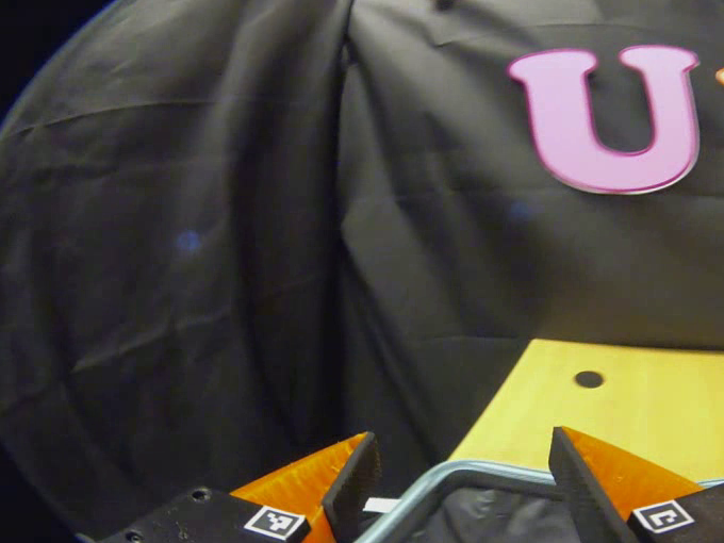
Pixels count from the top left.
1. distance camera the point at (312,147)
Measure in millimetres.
712
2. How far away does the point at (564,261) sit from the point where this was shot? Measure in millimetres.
541
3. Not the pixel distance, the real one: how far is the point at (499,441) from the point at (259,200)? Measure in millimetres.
640
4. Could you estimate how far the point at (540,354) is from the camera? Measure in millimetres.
571
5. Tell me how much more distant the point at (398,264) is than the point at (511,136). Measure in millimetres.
212
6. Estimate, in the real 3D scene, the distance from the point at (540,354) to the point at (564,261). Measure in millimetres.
212
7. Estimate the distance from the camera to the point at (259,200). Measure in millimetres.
662
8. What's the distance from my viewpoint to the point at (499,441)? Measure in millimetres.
379
